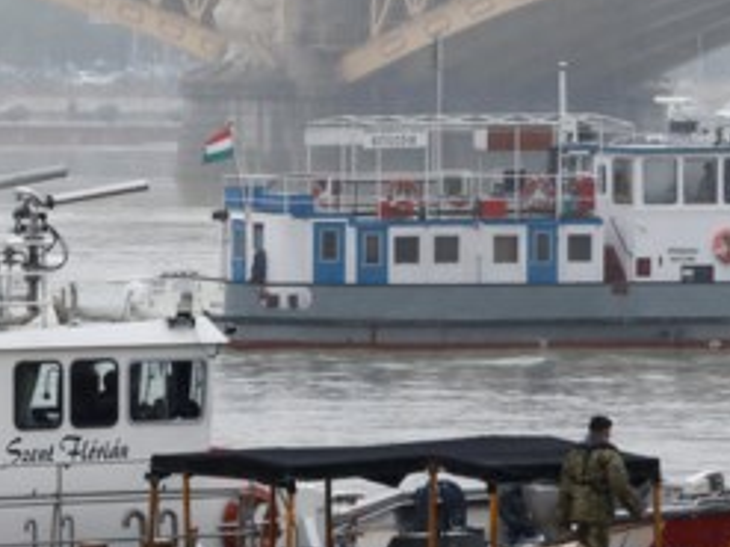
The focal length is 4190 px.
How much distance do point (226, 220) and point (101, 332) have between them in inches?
1378

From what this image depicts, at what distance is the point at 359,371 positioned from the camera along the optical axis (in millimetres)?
61652

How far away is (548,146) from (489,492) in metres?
32.4

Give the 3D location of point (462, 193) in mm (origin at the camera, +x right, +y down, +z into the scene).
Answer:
(1567, -1283, 67320)

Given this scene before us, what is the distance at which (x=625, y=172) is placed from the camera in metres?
65.0

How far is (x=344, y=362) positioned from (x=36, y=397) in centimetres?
3170

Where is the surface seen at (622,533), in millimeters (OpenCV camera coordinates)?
(2041, 2066, 33210)

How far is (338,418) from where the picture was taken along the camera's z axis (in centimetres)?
5365

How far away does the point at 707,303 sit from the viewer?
64762 mm

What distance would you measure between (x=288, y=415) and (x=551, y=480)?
2322 centimetres

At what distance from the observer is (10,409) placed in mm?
31693

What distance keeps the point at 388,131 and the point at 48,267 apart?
34.4 meters

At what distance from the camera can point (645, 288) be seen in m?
65.0

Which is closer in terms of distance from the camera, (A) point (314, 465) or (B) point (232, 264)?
(A) point (314, 465)

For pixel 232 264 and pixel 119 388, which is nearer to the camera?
pixel 119 388

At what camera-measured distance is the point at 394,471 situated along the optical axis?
101ft

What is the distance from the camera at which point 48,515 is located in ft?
104

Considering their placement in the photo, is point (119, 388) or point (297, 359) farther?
point (297, 359)

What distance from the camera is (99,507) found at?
31.8 meters

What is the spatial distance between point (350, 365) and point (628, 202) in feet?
18.1

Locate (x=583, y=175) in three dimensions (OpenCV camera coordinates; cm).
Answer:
(339, -151, 6480)
